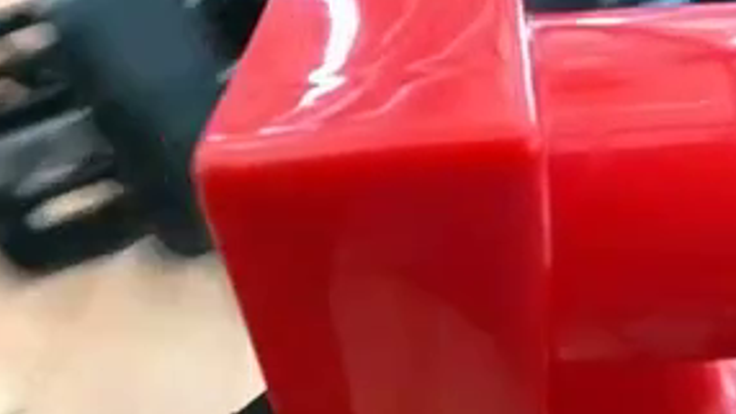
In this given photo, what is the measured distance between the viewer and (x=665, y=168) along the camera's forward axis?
59mm

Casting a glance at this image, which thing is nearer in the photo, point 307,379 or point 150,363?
point 307,379

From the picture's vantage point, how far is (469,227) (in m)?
0.05

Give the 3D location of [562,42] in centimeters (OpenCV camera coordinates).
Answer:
(1.6, -1.4, 6.8)

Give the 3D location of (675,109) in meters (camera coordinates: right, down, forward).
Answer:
(0.023, -0.007, 0.060)

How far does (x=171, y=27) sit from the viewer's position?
168mm

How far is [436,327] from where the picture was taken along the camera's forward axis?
5.8cm

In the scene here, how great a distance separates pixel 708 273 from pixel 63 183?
0.17 m

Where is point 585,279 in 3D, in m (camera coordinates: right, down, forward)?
(0.016, 0.005, 0.061)

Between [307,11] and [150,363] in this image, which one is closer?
[307,11]

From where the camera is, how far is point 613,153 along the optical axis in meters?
0.06

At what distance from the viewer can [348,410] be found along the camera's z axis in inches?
2.42

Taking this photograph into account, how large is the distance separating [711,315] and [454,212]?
2.4 centimetres

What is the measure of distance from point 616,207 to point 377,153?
19 millimetres

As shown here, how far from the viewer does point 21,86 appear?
0.611 ft

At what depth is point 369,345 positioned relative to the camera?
0.06 metres

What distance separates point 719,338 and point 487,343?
19 mm

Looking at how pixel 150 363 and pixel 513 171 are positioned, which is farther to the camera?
pixel 150 363

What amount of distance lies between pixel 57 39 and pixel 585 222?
14.1 cm

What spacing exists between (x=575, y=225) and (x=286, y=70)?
2.4 cm

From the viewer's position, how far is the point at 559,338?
6.4 centimetres
